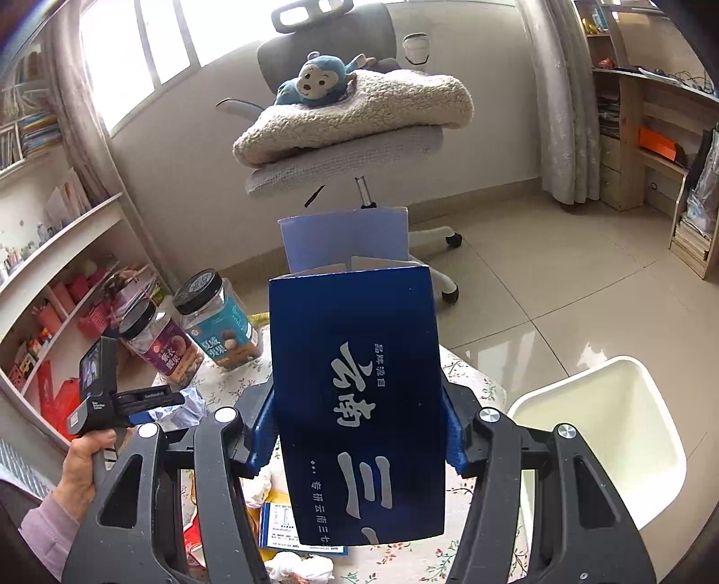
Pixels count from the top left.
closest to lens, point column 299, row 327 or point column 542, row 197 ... point column 299, row 327
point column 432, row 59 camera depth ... 83.5 centimetres
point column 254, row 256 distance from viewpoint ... 130.1 centimetres
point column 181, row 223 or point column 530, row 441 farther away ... point column 181, row 223
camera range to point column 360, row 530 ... 7.7 centimetres
